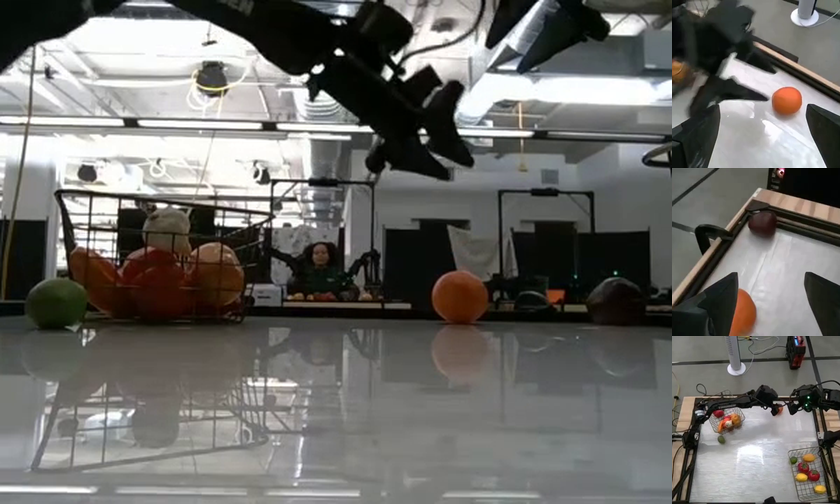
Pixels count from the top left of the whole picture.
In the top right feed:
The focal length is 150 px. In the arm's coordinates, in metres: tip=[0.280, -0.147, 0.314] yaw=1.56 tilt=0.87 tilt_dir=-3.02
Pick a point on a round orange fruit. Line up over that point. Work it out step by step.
Round orange fruit: at (787, 100)
Spot straight below the gripper: (772, 152)
Gap right in the picture ≈ 0.046 m
Gap up in the picture ≈ 0.117 m
Picture right, in the arm's axes = (cos(yaw), sin(yaw)) = (cos(1.56), sin(1.56)) = (0.011, 1.000)
Picture up, in the arm's axes = (-sin(yaw), cos(yaw)) = (-1.000, 0.011)
Move = gap right · picture right + gap up · picture up = 0.046 · (0.011, 1.000) + 0.117 · (-1.000, 0.011) = (-0.116, 0.047) m
New position = tip + move = (0.280, -0.147) + (-0.116, 0.047) = (0.164, -0.100) m
Length of the move = √((-0.116)² + 0.047²) = 0.125 m
Lined up before the move (within 0.02 m)? 0.125 ≥ 0.02, so no
